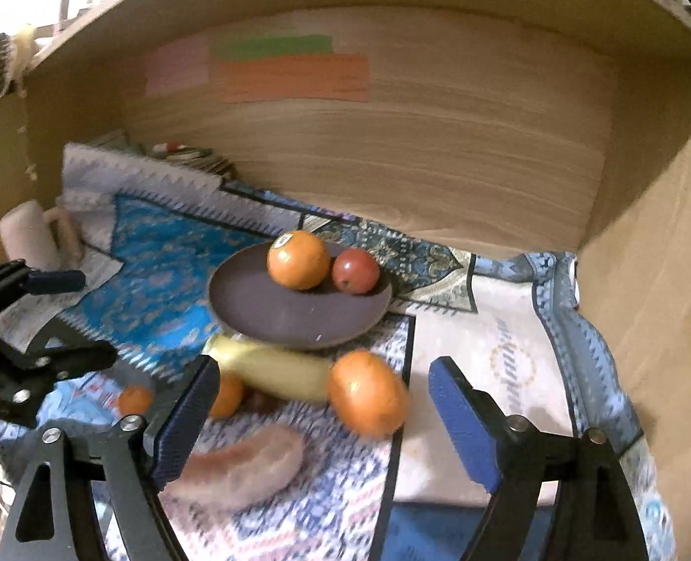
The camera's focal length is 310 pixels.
**So which is further, pixel (226, 173) or pixel (496, 113)?**
pixel (226, 173)

**How distant is pixel (438, 340) from pixel (381, 225)?**
about 0.181 metres

**What is the direct line distance between pixel (433, 103) and pixel (226, 173)?**
about 0.308 metres

**For this image, is the camera closer to pixel (272, 418) or not, when compared with pixel (433, 103)?**
yes

**Pixel (283, 424) nearer to the lens than pixel (438, 340)?**
yes

**Is the separation between pixel (381, 225) and the camera under 0.8 metres?**
yes

**How far is it from pixel (283, 424) over to pixel (496, 113)?**
about 0.381 metres

